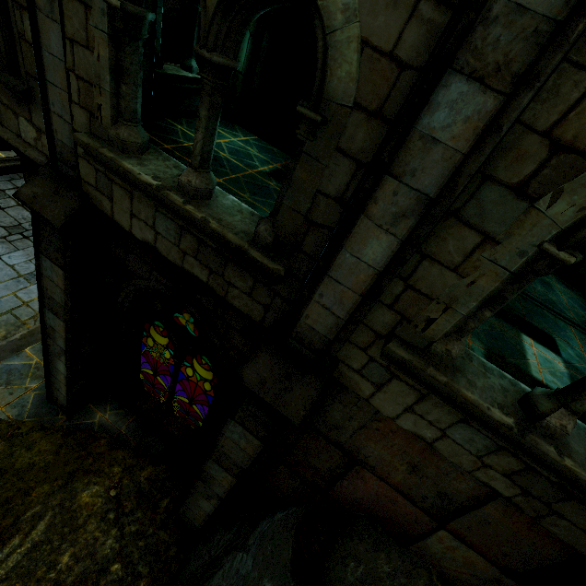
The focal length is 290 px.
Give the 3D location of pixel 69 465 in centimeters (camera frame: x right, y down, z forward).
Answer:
(-434, 335, 571)

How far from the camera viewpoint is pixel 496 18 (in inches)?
55.6

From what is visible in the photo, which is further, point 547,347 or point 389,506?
point 547,347

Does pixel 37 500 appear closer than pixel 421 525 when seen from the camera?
No

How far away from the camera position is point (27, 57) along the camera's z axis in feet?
10.8

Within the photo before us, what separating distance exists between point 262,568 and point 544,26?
204 inches

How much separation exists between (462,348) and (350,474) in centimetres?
225

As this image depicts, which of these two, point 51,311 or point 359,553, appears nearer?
point 359,553

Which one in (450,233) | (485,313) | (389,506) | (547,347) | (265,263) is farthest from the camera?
(547,347)

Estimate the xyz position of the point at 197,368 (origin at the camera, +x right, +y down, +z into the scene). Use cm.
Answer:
(-276, 216, 850)

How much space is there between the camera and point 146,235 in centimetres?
358

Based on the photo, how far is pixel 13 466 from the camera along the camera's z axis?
541 cm

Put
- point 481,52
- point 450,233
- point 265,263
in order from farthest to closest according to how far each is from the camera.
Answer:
point 265,263 → point 450,233 → point 481,52

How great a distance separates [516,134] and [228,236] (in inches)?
86.3

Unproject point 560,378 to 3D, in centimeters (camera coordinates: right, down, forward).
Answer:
(458, 146, 507)

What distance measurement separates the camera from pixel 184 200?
2.90m

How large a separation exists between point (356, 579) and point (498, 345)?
4.08m

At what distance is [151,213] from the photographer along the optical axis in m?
3.36

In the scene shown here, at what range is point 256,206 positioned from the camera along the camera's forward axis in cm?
541

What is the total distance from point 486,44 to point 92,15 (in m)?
3.11

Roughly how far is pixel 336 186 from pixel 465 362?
6.47ft

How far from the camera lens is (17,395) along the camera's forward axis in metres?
6.42

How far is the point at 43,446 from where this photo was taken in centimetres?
589
